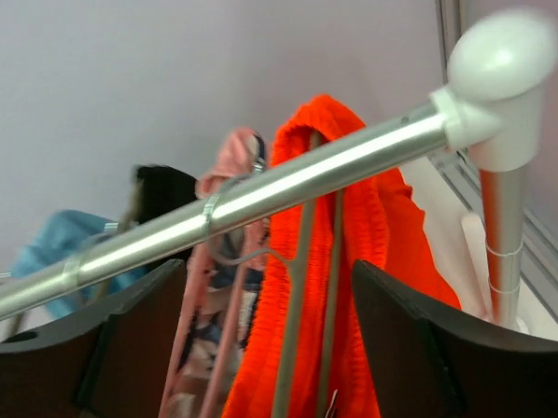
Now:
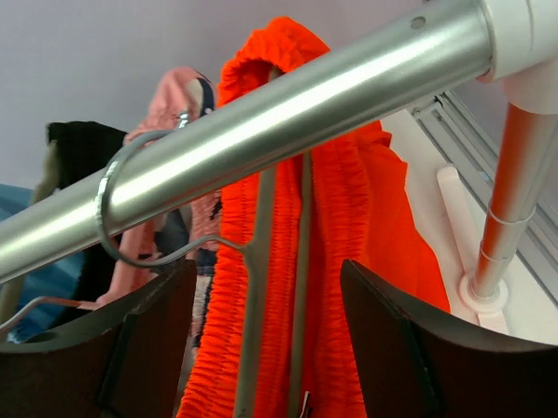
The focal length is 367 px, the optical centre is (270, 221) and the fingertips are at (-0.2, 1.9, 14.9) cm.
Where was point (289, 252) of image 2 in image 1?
[323, 275]
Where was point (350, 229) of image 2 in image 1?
[372, 257]
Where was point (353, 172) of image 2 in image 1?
[374, 212]
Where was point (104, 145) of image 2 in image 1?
[176, 185]
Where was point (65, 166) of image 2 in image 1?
[148, 197]
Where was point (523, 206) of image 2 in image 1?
[511, 240]
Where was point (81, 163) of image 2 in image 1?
[158, 199]
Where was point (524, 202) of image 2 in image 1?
[510, 236]
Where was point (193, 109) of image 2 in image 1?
[250, 158]
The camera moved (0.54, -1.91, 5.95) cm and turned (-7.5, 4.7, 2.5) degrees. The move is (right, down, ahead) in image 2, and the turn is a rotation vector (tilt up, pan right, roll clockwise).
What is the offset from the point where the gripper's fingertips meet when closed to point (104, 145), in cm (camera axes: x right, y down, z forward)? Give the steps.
In image 1: (176, 185)
Lens distortion: small
Without the rotation = (176, 185) rotated by (7.5, -4.7, -2.5) degrees = (138, 139)
Disparity in x = 138 - 104 = 34 px
Pixels from centre = 138 - 270 = -132 px
Depth = (focal length · move right - pixels from centre · move ahead) / disparity = (367 · 0.54 - (-132) · 5.95) / 34 = (198.18 - (-785.4)) / 34 = 983.58 / 34 = 28.9 cm
Right of the camera ≈ -13.2 cm
Down from the camera ≈ -6.1 cm
From the fingertips = (right, down, depth) - fingertips = (-13.2, -6.1, 28.9) - (-0.2, 1.9, 14.9) = (-13.0, -8.0, 14.0) cm
Between the fingers? no
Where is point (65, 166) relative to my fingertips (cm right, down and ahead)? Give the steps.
In image 1: (148, 197)
Lens distortion: small
Without the rotation = (148, 197) rotated by (7.5, -4.7, -2.5) degrees = (109, 153)
Disparity in x = 109 - 65 = 44 px
Pixels from centre = 109 - 270 = -161 px
Depth = (focal length · move right - pixels from centre · move ahead) / disparity = (367 · 0.54 - (-161) · 5.95) / 44 = (198.18 - (-957.95)) / 44 = 1156.13 / 44 = 26.3 cm
Right of the camera ≈ -14.8 cm
Down from the camera ≈ -4.0 cm
From the fingertips = (right, down, depth) - fingertips = (-14.8, -4.0, 26.3) - (-0.2, 1.9, 14.9) = (-14.6, -5.9, 11.4) cm
Between the fingers? no
